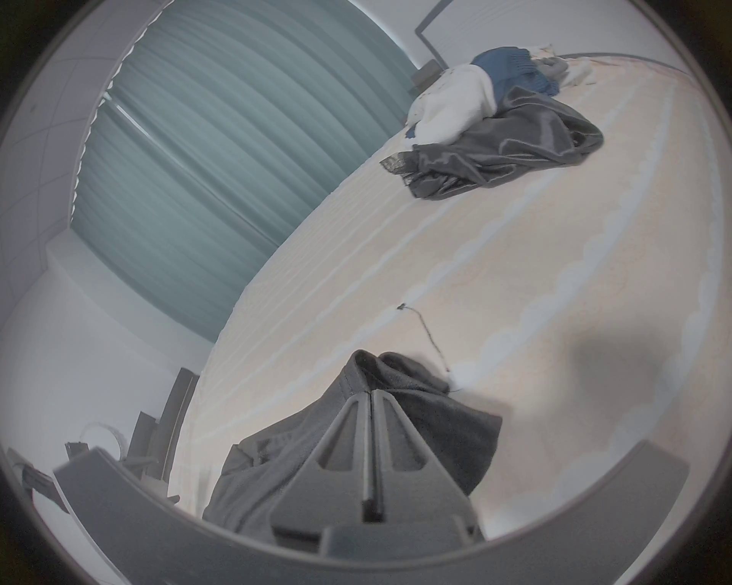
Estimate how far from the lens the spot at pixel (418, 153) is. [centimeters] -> 21.6 cm
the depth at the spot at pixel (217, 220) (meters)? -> 1.311 m
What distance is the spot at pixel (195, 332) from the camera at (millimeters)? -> 1881 mm
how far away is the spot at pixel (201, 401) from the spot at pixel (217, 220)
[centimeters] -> 139.8 cm
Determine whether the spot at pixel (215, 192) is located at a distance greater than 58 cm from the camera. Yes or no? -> Yes
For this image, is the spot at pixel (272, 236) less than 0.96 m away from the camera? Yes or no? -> No
